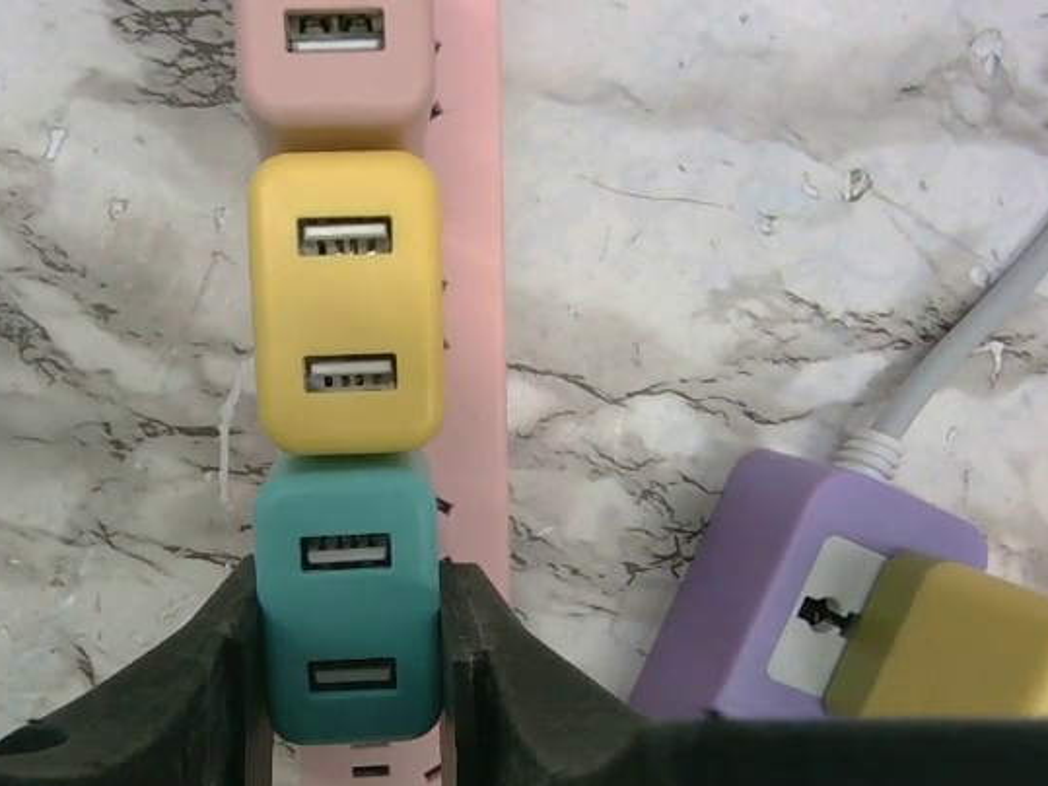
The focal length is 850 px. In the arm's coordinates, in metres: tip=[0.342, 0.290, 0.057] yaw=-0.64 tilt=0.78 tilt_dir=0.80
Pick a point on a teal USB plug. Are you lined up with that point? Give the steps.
Teal USB plug: pixel (347, 584)
Spot straight below the gripper: (364, 576)
Error right in the picture ≈ -0.006 m
Error up in the picture ≈ 0.006 m
Picture right, in the arm's axes = (cos(yaw), sin(yaw)) = (cos(-0.64), sin(-0.64)) = (0.802, -0.597)
Picture up, in the arm's axes = (-sin(yaw), cos(yaw)) = (0.597, 0.802)
Move = error right * picture right + error up * picture up = -0.006 * (0.802, -0.597) + 0.006 * (0.597, 0.802) = (-0.001, 0.008) m
Goal = tip + move = (0.342, 0.290) + (-0.001, 0.008) = (0.341, 0.298) m
Length of the move = sqrt((-0.001)^2 + 0.008^2) = 0.008 m
Lined up (within 0.02 m)? 0.008 < 0.02, so yes
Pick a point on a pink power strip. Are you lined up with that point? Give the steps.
Pink power strip: pixel (471, 370)
Spot straight below the gripper: (364, 576)
Error right in the picture ≈ 0.022 m
Error up in the picture ≈ 0.036 m
Picture right, in the arm's axes = (cos(yaw), sin(yaw)) = (cos(-0.64), sin(-0.64)) = (0.802, -0.597)
Picture up, in the arm's axes = (-sin(yaw), cos(yaw)) = (0.597, 0.802)
Move = error right * picture right + error up * picture up = 0.022 * (0.802, -0.597) + 0.036 * (0.597, 0.802) = (0.039, 0.016) m
Goal = tip + move = (0.342, 0.290) + (0.039, 0.016) = (0.381, 0.306) m
Length of the move = sqrt(0.039^2 + 0.016^2) = 0.042 m
Lined up (within 0.02 m)? 0.042 >= 0.02, so no
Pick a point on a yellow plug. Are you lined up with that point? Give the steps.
Yellow plug: pixel (345, 302)
Spot straight below the gripper: (364, 576)
Error right in the picture ≈ -0.006 m
Error up in the picture ≈ 0.044 m
Picture right, in the arm's axes = (cos(yaw), sin(yaw)) = (cos(-0.64), sin(-0.64)) = (0.802, -0.597)
Picture up, in the arm's axes = (-sin(yaw), cos(yaw)) = (0.597, 0.802)
Move = error right * picture right + error up * picture up = -0.006 * (0.802, -0.597) + 0.044 * (0.597, 0.802) = (0.021, 0.039) m
Goal = tip + move = (0.342, 0.290) + (0.021, 0.039) = (0.363, 0.329) m
Length of the move = sqrt(0.021^2 + 0.039^2) = 0.044 m
Lined up (within 0.02 m)? 0.044 >= 0.02, so no
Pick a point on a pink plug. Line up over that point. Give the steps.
Pink plug: pixel (335, 55)
Spot straight below the gripper: (364, 576)
Error right in the picture ≈ -0.007 m
Error up in the picture ≈ 0.076 m
Picture right, in the arm's axes = (cos(yaw), sin(yaw)) = (cos(-0.64), sin(-0.64)) = (0.802, -0.597)
Picture up, in the arm's axes = (-sin(yaw), cos(yaw)) = (0.597, 0.802)
Move = error right * picture right + error up * picture up = -0.007 * (0.802, -0.597) + 0.076 * (0.597, 0.802) = (0.040, 0.065) m
Goal = tip + move = (0.342, 0.290) + (0.040, 0.065) = (0.382, 0.355) m
Length of the move = sqrt(0.040^2 + 0.065^2) = 0.076 m
Lined up before moving (within 0.02 m)? 0.076 >= 0.02, so no
